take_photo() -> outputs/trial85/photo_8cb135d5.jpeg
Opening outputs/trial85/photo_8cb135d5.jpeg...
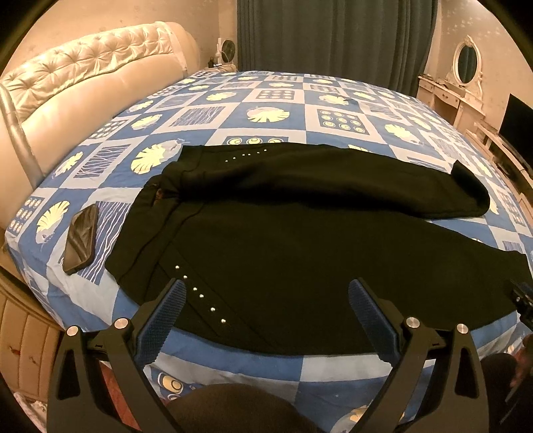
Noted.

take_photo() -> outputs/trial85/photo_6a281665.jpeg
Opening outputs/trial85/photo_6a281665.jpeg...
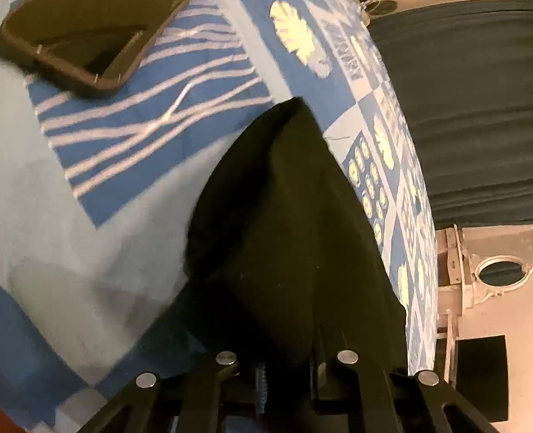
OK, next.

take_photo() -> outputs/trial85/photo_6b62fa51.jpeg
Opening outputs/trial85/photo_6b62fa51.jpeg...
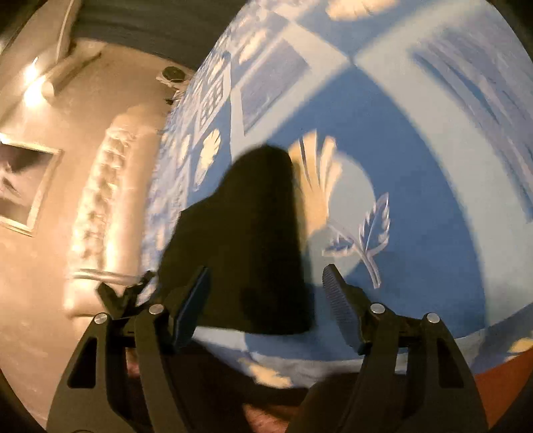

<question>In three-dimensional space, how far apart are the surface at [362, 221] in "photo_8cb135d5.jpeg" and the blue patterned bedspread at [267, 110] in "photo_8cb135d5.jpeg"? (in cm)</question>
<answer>Roughly 47.1 cm.</answer>
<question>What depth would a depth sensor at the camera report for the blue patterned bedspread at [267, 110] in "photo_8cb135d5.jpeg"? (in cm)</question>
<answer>Roughly 55.4 cm.</answer>
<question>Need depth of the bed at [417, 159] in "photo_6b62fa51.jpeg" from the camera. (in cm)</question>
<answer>Roughly 10.2 cm.</answer>
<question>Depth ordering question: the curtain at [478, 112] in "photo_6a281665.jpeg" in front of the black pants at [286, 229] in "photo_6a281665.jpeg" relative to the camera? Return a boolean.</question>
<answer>False</answer>
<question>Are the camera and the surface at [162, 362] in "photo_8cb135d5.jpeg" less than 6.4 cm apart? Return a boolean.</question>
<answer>False</answer>
